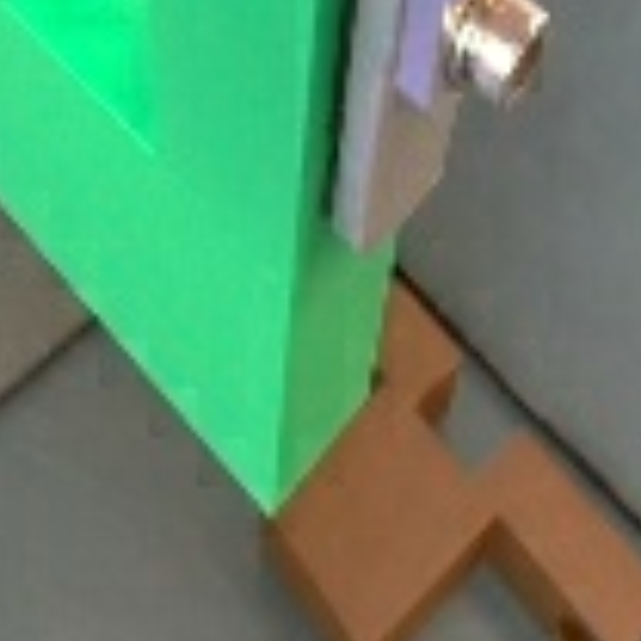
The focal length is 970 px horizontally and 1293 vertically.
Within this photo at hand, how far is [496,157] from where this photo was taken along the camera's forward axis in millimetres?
434

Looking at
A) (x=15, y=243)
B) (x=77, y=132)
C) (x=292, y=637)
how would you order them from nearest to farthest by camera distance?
1. (x=77, y=132)
2. (x=292, y=637)
3. (x=15, y=243)

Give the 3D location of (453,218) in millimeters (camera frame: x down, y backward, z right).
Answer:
(-35, -448, 59)

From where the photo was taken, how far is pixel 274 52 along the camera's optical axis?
5.08 inches

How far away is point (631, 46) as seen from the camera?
40.4 centimetres

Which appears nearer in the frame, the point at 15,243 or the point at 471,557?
the point at 471,557

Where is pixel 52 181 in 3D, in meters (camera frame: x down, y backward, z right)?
(-0.022, -0.200, -0.057)

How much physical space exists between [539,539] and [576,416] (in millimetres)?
62

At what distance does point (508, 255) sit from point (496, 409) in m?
0.052

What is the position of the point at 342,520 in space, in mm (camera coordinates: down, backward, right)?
(58, -376, 8)

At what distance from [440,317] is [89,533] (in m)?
0.179

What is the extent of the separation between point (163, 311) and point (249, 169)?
0.050 meters

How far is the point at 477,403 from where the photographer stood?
0.440 m

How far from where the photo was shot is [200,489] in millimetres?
412

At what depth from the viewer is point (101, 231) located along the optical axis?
7.62 inches

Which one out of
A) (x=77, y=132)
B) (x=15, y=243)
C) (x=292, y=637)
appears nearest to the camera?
(x=77, y=132)

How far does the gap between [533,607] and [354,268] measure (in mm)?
250

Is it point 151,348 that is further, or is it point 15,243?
point 15,243

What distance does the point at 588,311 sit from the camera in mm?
421

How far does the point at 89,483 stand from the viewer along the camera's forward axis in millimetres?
409

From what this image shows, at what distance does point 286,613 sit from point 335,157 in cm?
26.7

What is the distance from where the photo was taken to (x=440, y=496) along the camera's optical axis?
384mm

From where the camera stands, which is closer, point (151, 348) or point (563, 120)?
point (151, 348)
